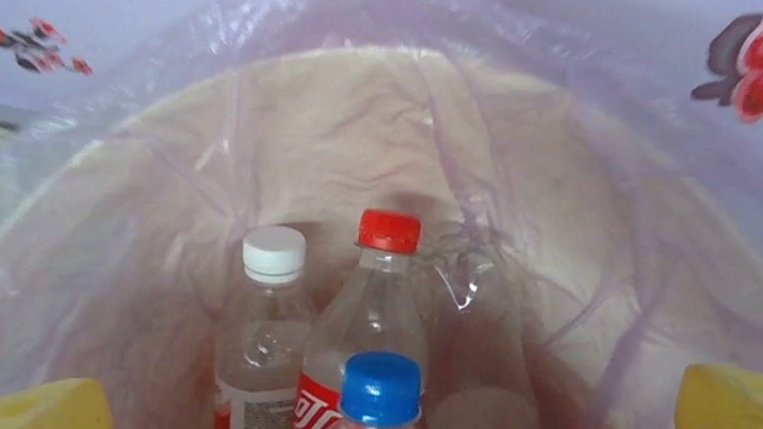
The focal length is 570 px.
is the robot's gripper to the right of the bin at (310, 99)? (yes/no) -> yes
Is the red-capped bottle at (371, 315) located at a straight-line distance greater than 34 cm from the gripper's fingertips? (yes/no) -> no
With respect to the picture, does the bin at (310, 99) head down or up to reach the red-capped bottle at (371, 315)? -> down
